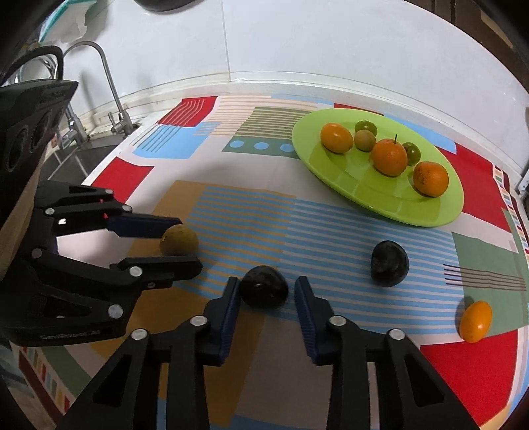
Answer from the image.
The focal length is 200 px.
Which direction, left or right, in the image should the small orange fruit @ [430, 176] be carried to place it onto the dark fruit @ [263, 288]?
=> left
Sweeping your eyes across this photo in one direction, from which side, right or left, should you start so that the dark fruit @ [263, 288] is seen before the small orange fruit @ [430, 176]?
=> left
